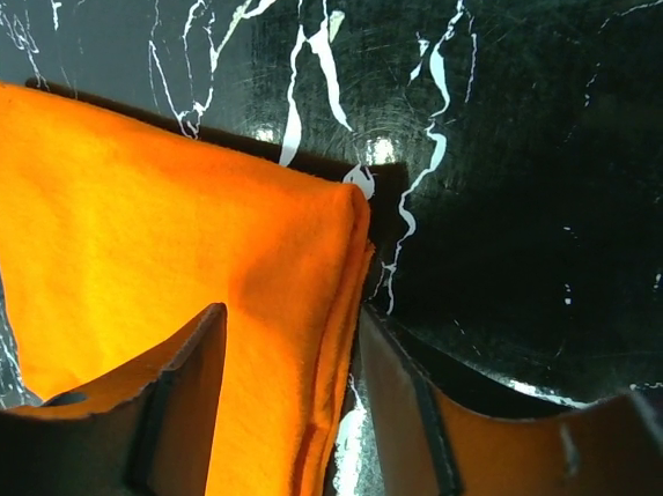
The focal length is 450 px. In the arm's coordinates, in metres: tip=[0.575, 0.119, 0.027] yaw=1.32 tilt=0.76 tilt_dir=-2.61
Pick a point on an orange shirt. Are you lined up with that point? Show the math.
Orange shirt: at (155, 250)
Going straight down, the gripper lands at: (292, 312)
Offset right in the picture ≈ -0.058 m
Offset up in the picture ≈ 0.012 m
Picture right, in the arm's axes = (cos(yaw), sin(yaw)) = (cos(1.32), sin(1.32)) = (0.248, 0.969)
Picture up, in the arm's axes = (-sin(yaw), cos(yaw)) = (-0.969, 0.248)
Move = offset right × picture right + offset up × picture up = -0.058 × (0.248, 0.969) + 0.012 × (-0.969, 0.248) = (-0.026, -0.053) m
New position = tip + move = (0.575, 0.119) + (-0.026, -0.053) = (0.549, 0.066) m
Length of the move = √((-0.026)² + (-0.053)²) = 0.059 m
Lined up (within 0.02 m)? 0.059 ≥ 0.02, so no
